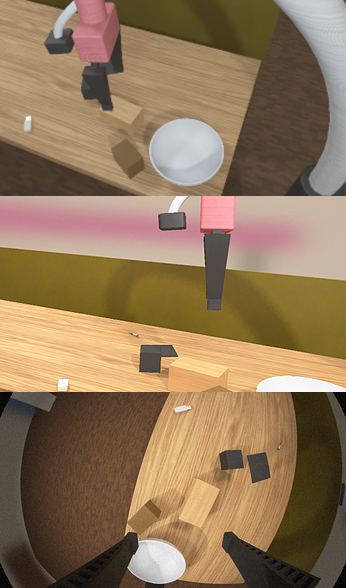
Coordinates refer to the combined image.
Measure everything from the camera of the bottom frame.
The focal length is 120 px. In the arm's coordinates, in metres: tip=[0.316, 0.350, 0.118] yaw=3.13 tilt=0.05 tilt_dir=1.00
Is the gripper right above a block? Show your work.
Block: at (197, 502)
Going straight down, the gripper lands at: (178, 504)
Offset right in the picture: about 0.039 m
Offset up in the picture: about 0.015 m
Picture right, in the arm's axes = (cos(yaw), sin(yaw)) = (cos(3.13), sin(3.13)) = (-1.000, 0.012)
Picture up, in the arm's axes = (-sin(yaw), cos(yaw)) = (-0.012, -1.000)
Move = offset right * picture right + offset up * picture up = 0.039 * (-1.000, 0.012) + 0.015 * (-0.012, -1.000) = (-0.039, -0.015) m
Goal = tip + move = (0.316, 0.350) + (-0.039, -0.015) = (0.277, 0.335) m
Length of the move = sqrt((-0.039)^2 + (-0.015)^2) = 0.042 m
Lined up (within 0.02 m)? 0.042 >= 0.02, so no
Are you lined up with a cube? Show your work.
Cube: at (231, 460)
Going straight down, the gripper lands at: (178, 504)
Offset right in the picture: about 0.113 m
Offset up in the picture: about 0.108 m
Picture right, in the arm's axes = (cos(yaw), sin(yaw)) = (cos(3.13), sin(3.13)) = (-1.000, 0.012)
Picture up, in the arm's axes = (-sin(yaw), cos(yaw)) = (-0.012, -1.000)
Move = offset right * picture right + offset up * picture up = 0.113 * (-1.000, 0.012) + 0.108 * (-0.012, -1.000) = (-0.114, -0.107) m
Goal = tip + move = (0.316, 0.350) + (-0.114, -0.107) = (0.202, 0.243) m
Length of the move = sqrt((-0.114)^2 + (-0.107)^2) = 0.156 m
Lined up (within 0.02 m)? 0.156 >= 0.02, so no
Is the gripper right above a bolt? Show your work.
Bolt: at (279, 448)
Going straight down, the gripper lands at: (178, 504)
Offset right in the picture: about 0.321 m
Offset up in the picture: about 0.176 m
Picture right, in the arm's axes = (cos(yaw), sin(yaw)) = (cos(3.13), sin(3.13)) = (-1.000, 0.012)
Picture up, in the arm's axes = (-sin(yaw), cos(yaw)) = (-0.012, -1.000)
Move = offset right * picture right + offset up * picture up = 0.321 * (-1.000, 0.012) + 0.176 * (-0.012, -1.000) = (-0.323, -0.172) m
Goal = tip + move = (0.316, 0.350) + (-0.323, -0.172) = (-0.007, 0.178) m
Length of the move = sqrt((-0.323)^2 + (-0.172)^2) = 0.366 m
Lined up (within 0.02 m)? 0.366 >= 0.02, so no
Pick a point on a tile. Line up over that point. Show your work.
Tile: at (258, 467)
Going straight down, the gripper lands at: (178, 504)
Offset right in the picture: about 0.227 m
Offset up in the picture: about 0.104 m
Picture right, in the arm's axes = (cos(yaw), sin(yaw)) = (cos(3.13), sin(3.13)) = (-1.000, 0.012)
Picture up, in the arm's axes = (-sin(yaw), cos(yaw)) = (-0.012, -1.000)
Move = offset right * picture right + offset up * picture up = 0.227 * (-1.000, 0.012) + 0.104 * (-0.012, -1.000) = (-0.228, -0.101) m
Goal = tip + move = (0.316, 0.350) + (-0.228, -0.101) = (0.088, 0.249) m
Length of the move = sqrt((-0.228)^2 + (-0.101)^2) = 0.249 m
Lined up already (within 0.02 m)? 0.249 >= 0.02, so no
